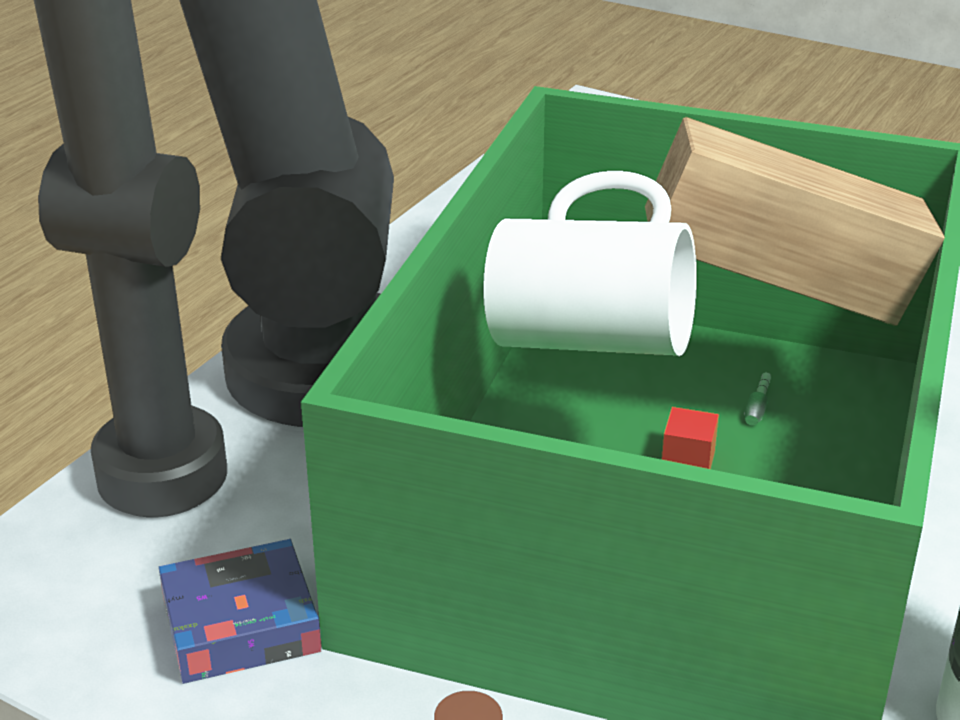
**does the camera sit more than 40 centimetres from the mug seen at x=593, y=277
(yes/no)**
yes

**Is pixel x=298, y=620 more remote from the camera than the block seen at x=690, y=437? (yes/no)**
no

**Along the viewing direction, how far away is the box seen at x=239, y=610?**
83.1 centimetres

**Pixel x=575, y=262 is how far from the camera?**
83.6 centimetres

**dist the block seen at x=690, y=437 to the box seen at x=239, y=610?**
30.3 centimetres

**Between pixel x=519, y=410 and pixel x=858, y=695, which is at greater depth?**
pixel x=519, y=410

